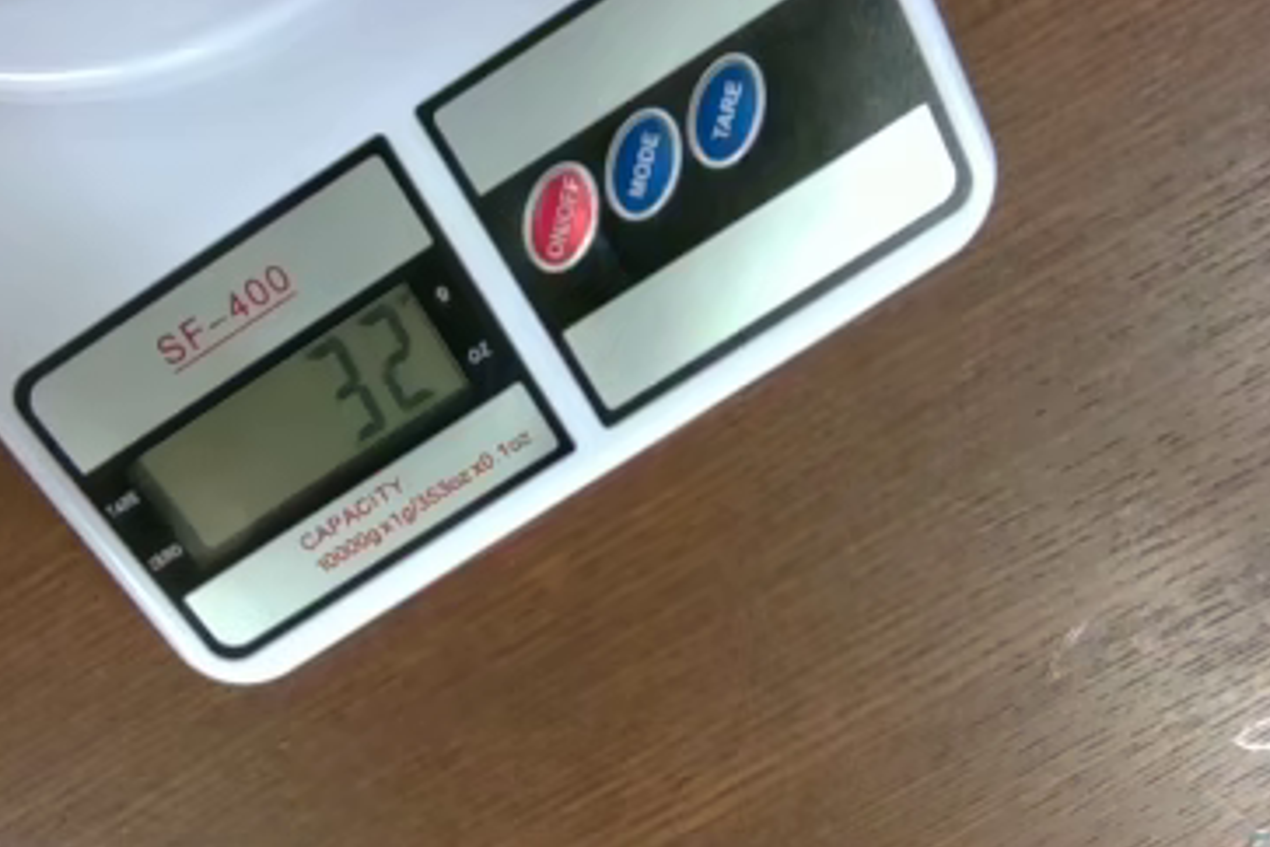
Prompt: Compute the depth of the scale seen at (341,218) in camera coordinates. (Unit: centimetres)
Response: It's roughly 16.7 cm from the lens.

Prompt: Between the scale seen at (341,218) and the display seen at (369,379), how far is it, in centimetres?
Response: It's about 2.4 cm.

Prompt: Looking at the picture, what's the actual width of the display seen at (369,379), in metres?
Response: It's about 0.019 m across.

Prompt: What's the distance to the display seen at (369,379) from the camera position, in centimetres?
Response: It's 17.6 cm away.

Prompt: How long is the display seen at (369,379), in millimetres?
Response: close to 51 mm

